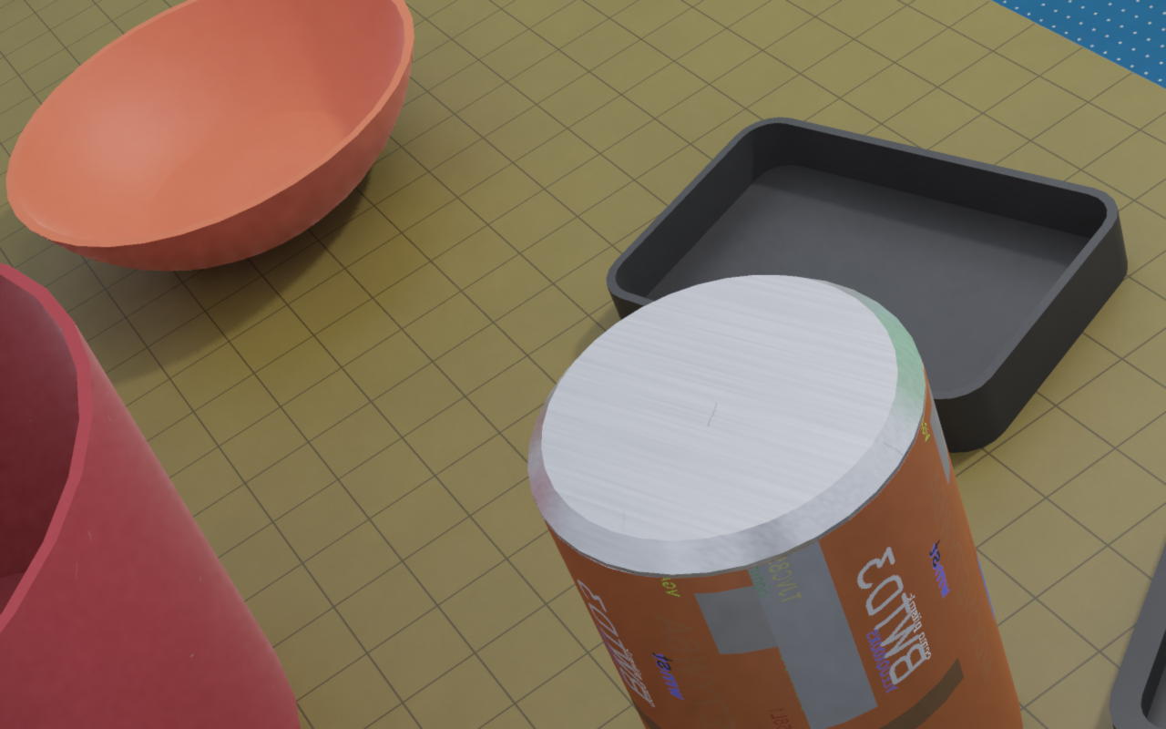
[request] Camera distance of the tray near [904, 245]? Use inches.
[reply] 21.2 in
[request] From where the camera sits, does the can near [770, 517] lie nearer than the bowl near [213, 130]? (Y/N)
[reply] Y
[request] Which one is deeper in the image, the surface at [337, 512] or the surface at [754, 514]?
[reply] the surface at [337, 512]
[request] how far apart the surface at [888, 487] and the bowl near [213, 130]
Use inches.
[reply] 16.1 in
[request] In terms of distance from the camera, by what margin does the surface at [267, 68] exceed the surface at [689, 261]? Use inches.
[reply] 5.1 in
